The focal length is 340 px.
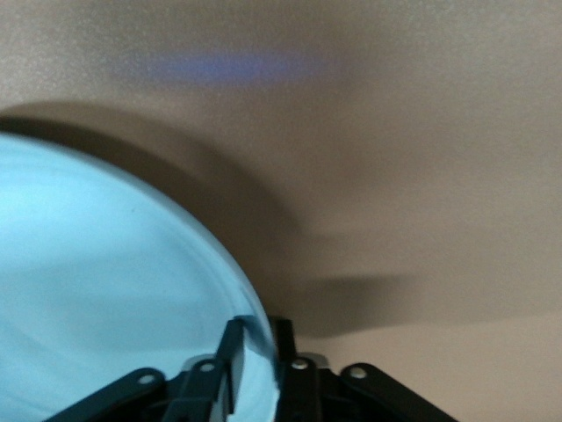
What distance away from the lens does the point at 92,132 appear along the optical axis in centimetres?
11.9

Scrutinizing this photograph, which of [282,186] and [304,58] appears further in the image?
[282,186]

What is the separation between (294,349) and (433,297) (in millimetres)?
62

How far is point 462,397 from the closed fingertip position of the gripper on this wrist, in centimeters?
11.0

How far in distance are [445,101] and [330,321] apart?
0.10 metres

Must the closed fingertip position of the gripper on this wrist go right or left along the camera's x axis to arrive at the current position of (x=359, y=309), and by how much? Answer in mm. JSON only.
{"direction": "right", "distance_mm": 44}

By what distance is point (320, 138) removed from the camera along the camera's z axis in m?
0.11

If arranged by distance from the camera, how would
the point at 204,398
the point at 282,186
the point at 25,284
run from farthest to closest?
the point at 25,284 > the point at 282,186 > the point at 204,398

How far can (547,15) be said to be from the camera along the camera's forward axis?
9.0cm

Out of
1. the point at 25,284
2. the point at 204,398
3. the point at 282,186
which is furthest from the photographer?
the point at 25,284

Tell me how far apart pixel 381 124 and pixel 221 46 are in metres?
0.06

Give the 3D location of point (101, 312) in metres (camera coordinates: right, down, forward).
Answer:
(-0.082, 0.045, 0.152)

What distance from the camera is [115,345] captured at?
0.16 metres

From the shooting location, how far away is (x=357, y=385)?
103mm

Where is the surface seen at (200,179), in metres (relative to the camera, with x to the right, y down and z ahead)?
(-0.030, -0.012, 0.125)

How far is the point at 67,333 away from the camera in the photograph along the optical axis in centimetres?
16.0

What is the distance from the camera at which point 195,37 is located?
0.10m

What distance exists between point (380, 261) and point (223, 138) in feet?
0.25

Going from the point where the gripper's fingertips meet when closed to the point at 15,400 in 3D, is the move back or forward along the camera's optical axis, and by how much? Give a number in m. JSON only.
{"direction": "forward", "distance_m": 0.023}

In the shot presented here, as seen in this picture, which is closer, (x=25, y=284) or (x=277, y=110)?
(x=277, y=110)

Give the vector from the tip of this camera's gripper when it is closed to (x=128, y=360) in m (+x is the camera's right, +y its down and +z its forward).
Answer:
(-0.066, 0.014, 0.003)

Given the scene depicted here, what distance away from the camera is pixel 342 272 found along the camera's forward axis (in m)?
0.14

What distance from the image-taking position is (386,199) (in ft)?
0.40

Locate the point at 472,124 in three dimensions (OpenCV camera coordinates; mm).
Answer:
(59, -28, 106)

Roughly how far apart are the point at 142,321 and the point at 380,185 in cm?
12.0

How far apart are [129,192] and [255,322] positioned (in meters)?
0.07
